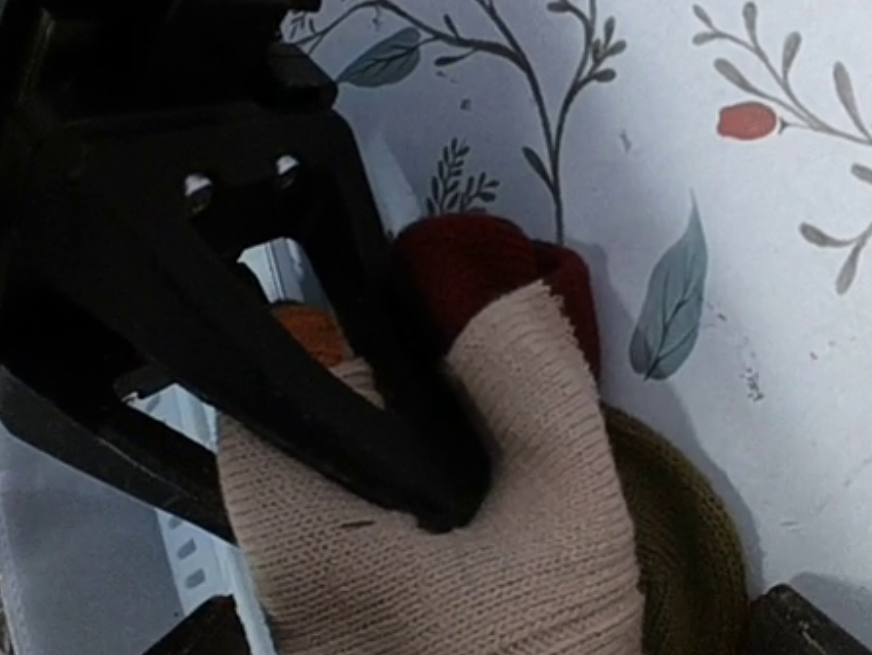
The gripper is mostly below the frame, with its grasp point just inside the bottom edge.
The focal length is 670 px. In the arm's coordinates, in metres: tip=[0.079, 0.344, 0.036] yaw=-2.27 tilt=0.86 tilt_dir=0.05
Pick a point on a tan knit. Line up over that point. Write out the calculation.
Tan knit: pixel (479, 644)
Spot straight below the gripper: (498, 632)
Error right in the image ≈ 0.010 m (measured parallel to the ground, though from here the point appears left of the landing spot)
Error up in the image ≈ 0.006 m
Image right, in the arm's axes = (cos(yaw), sin(yaw)) = (cos(-2.27), sin(-2.27)) = (-0.644, -0.765)
Image up, in the arm's axes = (-sin(yaw), cos(yaw)) = (0.765, -0.644)
Move = error right * image right + error up * image up = 0.010 * (-0.644, -0.765) + 0.006 * (0.765, -0.644) = (-0.002, -0.012) m
New position = tip + move = (0.079, 0.344) + (-0.002, -0.012) = (0.077, 0.332) m
Length of the move = sqrt((-0.002)^2 + (-0.012)^2) = 0.012 m
Lined up to begin with (within 0.02 m)? 0.012 < 0.02, so yes
